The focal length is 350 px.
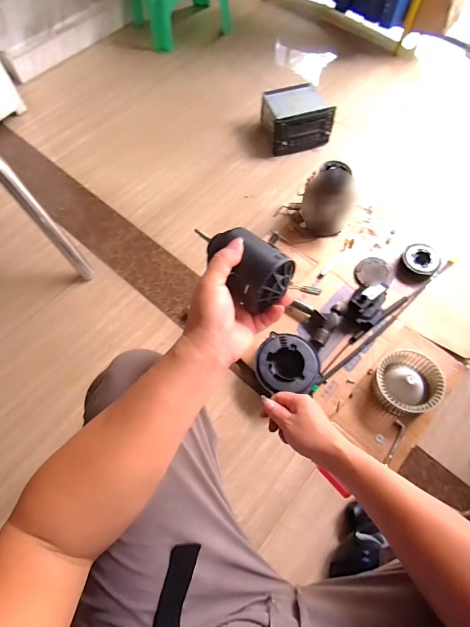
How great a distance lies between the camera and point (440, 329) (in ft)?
3.10

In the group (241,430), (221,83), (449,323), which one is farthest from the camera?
(221,83)

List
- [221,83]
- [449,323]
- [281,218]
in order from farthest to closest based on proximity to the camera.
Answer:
[221,83], [281,218], [449,323]

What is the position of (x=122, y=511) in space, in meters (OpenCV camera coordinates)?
(-0.100, 0.177, 0.313)

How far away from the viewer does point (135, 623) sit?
0.36m

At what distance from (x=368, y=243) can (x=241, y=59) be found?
104.5 cm

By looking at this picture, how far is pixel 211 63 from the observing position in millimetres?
1516

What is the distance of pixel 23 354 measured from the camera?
931 mm

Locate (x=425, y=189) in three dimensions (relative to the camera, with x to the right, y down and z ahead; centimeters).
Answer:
(65.9, -43.1, 121.6)

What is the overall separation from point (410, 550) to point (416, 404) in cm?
48.7

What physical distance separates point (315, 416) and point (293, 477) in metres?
0.41

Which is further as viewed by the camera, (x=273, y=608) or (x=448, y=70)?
(x=448, y=70)

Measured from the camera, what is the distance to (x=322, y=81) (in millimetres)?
1507

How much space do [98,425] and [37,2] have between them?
76.35 inches

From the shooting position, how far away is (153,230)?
1.10 m

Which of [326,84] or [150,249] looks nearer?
[150,249]

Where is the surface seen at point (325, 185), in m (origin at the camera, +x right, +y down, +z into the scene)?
(0.251, -0.357, 0.978)

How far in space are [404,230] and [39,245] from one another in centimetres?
112.9

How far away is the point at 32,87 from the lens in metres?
1.44

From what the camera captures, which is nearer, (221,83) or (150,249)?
(150,249)

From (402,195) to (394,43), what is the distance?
0.80 metres

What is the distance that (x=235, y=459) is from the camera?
0.82m

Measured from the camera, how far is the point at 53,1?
145.8 cm
